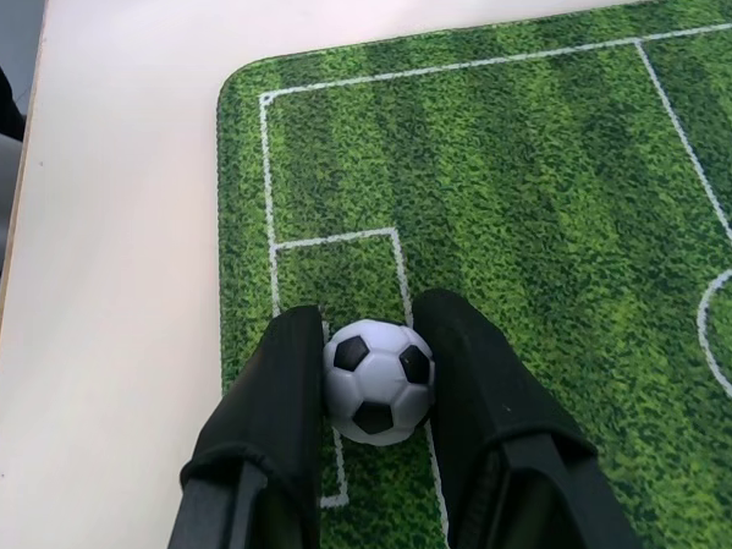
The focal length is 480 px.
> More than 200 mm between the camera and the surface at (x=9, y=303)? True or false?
false
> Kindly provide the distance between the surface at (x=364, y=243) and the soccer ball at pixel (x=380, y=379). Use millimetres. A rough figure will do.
42 mm
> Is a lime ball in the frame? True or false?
false
